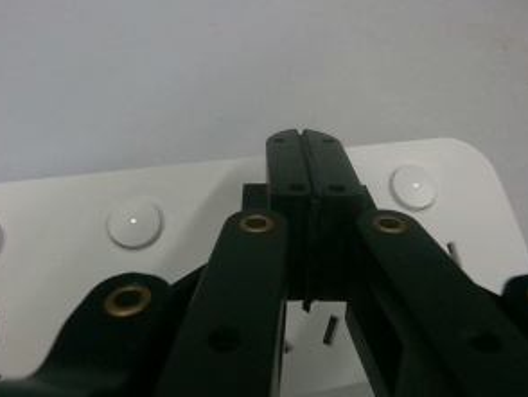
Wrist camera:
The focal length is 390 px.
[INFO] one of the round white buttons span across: 0.6 in
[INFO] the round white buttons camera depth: 4.2 in
